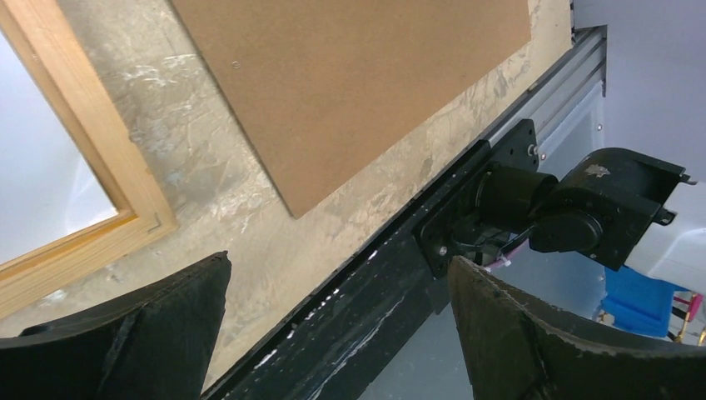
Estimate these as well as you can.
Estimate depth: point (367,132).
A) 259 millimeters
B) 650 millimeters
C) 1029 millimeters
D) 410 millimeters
A
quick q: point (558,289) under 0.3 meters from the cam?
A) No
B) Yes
A
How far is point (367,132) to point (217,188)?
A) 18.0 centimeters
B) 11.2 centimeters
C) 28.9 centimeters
B
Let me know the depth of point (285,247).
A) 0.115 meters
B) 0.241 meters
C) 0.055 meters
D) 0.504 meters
B
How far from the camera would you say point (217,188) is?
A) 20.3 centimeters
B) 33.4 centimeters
A
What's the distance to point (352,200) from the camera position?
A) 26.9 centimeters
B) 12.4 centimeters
A
